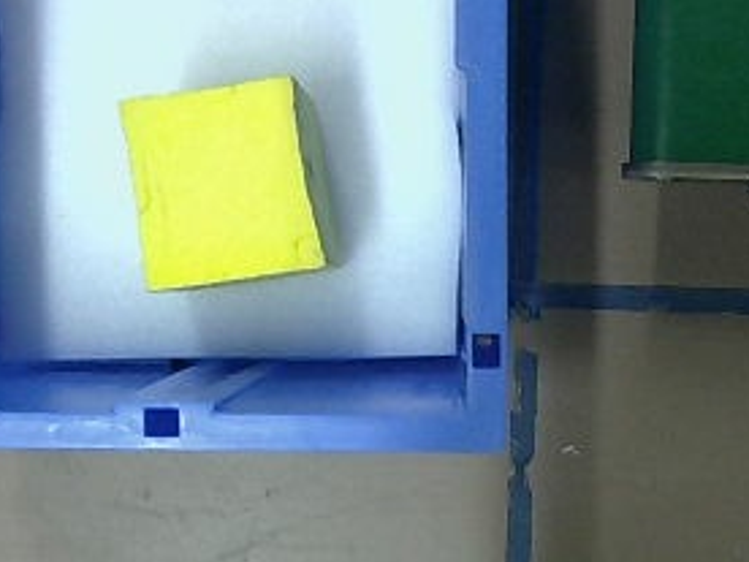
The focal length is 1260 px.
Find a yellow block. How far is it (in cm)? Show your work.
Position in the image: (229, 177)
Edges: (212, 89), (239, 277)
Size in pixels = sqrt((239 - 212)^2 + (277 - 89)^2) = 190 px
Real size: about 6.2 cm
Distance = focal length * real size / size in pixels = 1260 * 6.2 / 190 = 41.1 cm
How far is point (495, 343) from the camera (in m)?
0.37
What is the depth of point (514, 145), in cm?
49.4
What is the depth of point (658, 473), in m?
0.51
